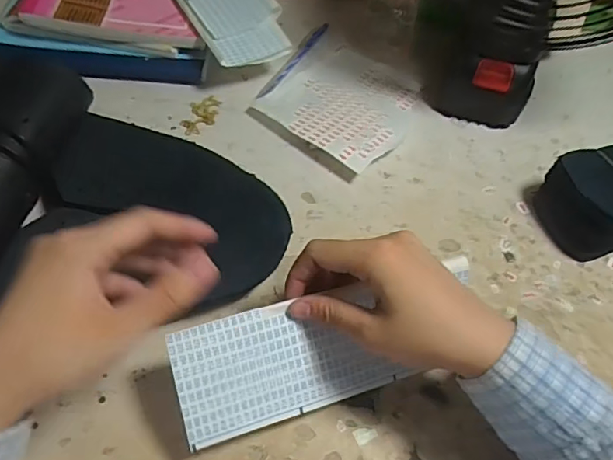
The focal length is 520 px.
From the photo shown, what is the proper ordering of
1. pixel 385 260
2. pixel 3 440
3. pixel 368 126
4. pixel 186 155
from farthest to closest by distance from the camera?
pixel 368 126 > pixel 186 155 > pixel 385 260 > pixel 3 440

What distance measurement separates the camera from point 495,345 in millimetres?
269

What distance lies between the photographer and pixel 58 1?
475 millimetres

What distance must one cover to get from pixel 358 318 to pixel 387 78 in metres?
0.31

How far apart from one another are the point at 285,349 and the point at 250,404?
0.127ft

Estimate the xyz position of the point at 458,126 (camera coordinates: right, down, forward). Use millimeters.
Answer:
(144, -99, 500)

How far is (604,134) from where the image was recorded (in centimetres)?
50.8

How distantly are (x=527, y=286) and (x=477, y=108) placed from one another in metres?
0.17

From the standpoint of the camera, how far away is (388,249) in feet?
0.95

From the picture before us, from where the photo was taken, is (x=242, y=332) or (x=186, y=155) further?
(x=186, y=155)

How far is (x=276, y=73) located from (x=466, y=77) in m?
0.18

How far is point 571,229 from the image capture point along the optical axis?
41.3 cm

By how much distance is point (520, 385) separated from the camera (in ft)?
0.87

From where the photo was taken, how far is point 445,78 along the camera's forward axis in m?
0.49

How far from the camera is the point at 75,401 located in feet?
1.09

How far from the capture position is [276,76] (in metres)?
0.50

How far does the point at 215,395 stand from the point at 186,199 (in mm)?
159

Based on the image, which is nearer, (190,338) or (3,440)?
(3,440)

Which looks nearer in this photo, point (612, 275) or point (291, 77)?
point (612, 275)

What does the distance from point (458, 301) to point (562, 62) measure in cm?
40.5

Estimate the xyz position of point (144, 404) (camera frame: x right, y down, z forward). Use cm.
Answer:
(-10.6, 11.4, 33.4)

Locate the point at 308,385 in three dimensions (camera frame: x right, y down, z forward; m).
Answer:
(0.001, 0.097, 0.323)

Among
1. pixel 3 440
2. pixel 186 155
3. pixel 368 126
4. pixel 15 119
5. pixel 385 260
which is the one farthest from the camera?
pixel 368 126
